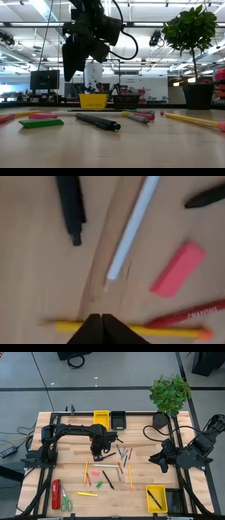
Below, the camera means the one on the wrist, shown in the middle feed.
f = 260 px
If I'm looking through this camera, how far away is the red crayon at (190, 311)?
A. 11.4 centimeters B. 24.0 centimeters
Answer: B
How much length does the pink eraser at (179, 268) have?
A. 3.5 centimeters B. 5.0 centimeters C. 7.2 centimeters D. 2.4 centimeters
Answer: B
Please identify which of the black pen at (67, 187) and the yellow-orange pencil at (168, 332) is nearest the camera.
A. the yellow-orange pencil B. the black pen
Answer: B
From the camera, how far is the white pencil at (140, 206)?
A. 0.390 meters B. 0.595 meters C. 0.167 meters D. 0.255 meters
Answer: C
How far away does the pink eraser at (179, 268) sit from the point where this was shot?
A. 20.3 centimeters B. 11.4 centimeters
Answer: A
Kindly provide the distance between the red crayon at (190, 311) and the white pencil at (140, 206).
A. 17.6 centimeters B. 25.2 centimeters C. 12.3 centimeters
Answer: C
